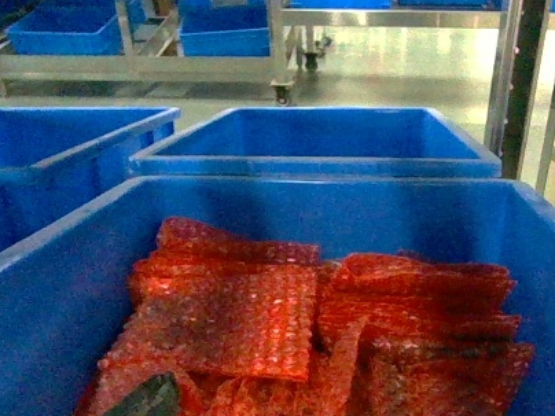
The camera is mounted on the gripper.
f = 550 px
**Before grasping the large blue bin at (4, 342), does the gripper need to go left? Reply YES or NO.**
YES

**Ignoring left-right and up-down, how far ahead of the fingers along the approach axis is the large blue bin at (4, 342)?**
15.1 cm.

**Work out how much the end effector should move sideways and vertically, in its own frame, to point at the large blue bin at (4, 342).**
Left by 19.3 cm and down by 11.2 cm.

